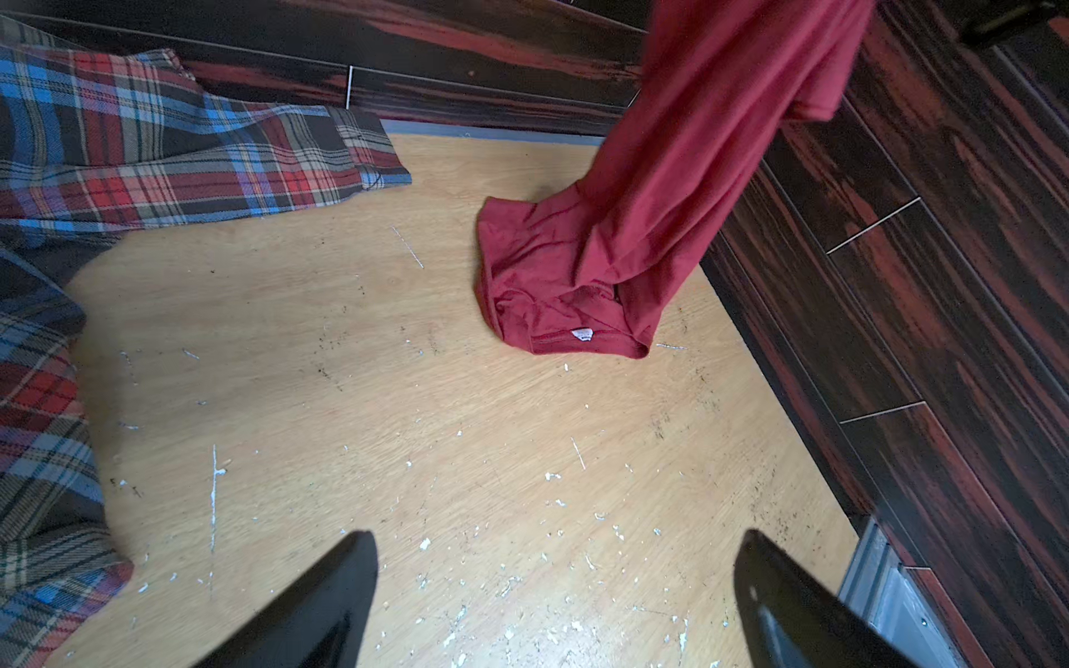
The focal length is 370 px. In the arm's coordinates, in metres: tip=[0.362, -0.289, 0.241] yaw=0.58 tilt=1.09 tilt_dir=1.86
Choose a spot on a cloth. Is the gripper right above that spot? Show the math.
Cloth: pixel (592, 256)
Spot straight below the gripper: (381, 574)
Gap right in the picture: about 0.151 m
Gap up in the picture: about 0.283 m
Picture right, in the arm's axes = (cos(yaw), sin(yaw)) = (cos(0.58), sin(0.58)) = (0.836, 0.548)
Picture up, in the arm's axes = (-sin(yaw), cos(yaw)) = (-0.548, 0.836)
Move = gap right * picture right + gap up * picture up = 0.151 * (0.836, 0.548) + 0.283 * (-0.548, 0.836) = (-0.029, 0.319) m
Goal = tip + move = (0.362, -0.289) + (-0.029, 0.319) = (0.333, 0.030) m
Distance to move = sqrt((-0.029)^2 + 0.319^2) = 0.320 m
Lined up (within 0.02 m)? 0.320 >= 0.02, so no
